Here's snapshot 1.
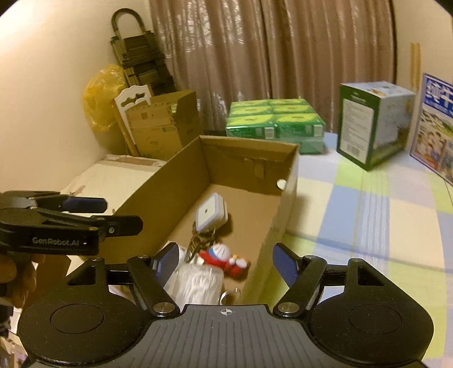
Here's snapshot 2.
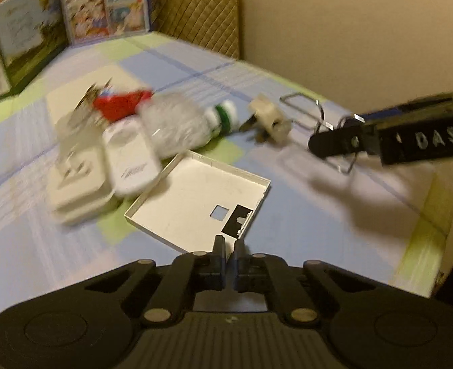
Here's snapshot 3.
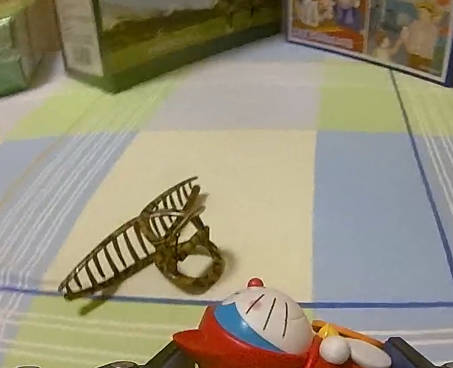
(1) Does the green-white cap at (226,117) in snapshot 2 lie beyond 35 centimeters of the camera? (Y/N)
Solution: N
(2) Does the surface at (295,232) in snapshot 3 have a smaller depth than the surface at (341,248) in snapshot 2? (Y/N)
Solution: N
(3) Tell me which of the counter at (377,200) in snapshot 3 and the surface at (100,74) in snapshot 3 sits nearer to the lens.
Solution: the counter at (377,200) in snapshot 3
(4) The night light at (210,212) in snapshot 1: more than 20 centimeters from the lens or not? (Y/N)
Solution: Y
